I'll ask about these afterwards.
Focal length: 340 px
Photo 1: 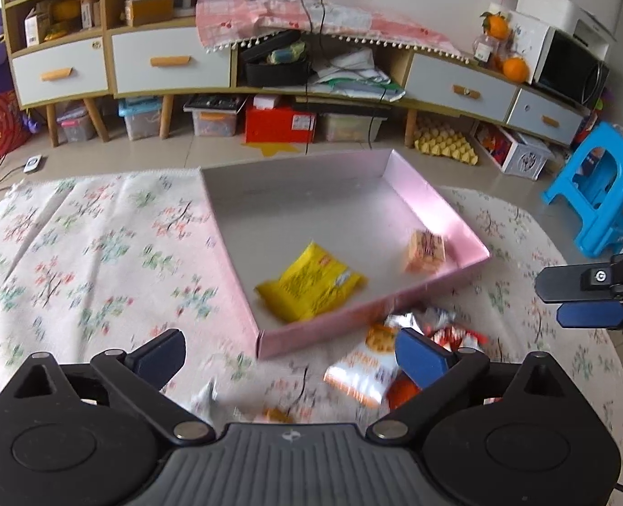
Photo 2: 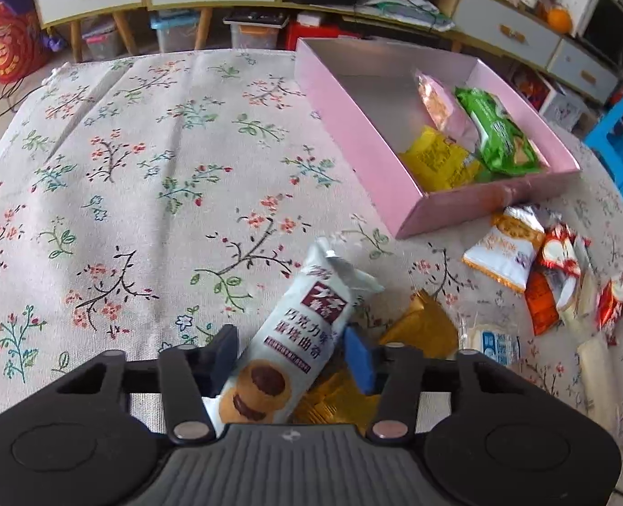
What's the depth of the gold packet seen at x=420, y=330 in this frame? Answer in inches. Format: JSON {"value_in": 6.8}
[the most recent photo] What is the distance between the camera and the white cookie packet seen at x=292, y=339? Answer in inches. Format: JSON {"value_in": 5.4}
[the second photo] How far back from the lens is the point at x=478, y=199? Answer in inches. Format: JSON {"value_in": 8.3}
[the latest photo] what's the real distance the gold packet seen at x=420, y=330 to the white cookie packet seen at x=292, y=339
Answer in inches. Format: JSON {"value_in": 3.0}
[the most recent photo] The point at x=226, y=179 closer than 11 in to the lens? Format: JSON {"value": true}
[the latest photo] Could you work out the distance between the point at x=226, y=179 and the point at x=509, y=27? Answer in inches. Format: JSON {"value_in": 46.4}
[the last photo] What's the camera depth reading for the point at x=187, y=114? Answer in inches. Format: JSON {"value_in": 9.7}
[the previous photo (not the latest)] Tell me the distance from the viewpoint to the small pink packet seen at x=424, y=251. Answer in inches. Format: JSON {"value_in": 13.1}
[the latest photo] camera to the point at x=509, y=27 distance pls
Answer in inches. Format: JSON {"value_in": 31.5}
